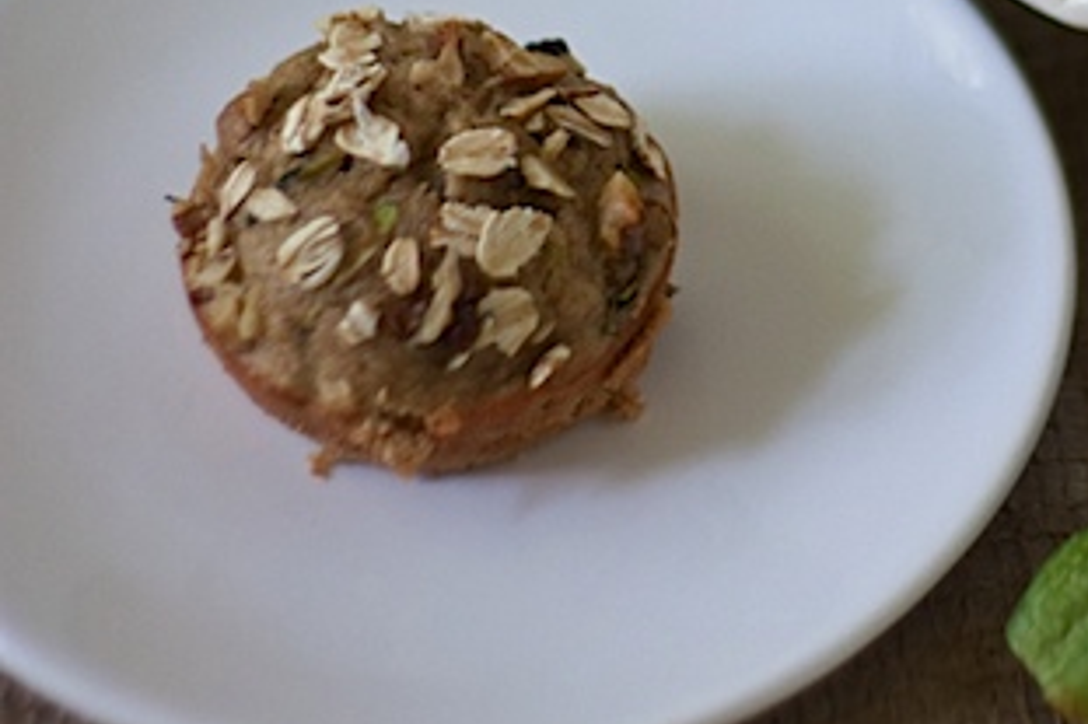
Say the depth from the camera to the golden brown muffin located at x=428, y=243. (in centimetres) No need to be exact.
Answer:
Its depth is about 58 centimetres.
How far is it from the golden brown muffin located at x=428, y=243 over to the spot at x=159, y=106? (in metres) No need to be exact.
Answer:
Straight line: 0.07 metres.
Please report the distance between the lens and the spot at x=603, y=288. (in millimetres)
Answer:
Maybe 588 millimetres.
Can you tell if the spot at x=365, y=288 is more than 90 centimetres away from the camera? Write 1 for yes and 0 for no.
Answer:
0
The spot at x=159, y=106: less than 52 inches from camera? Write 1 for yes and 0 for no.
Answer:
1
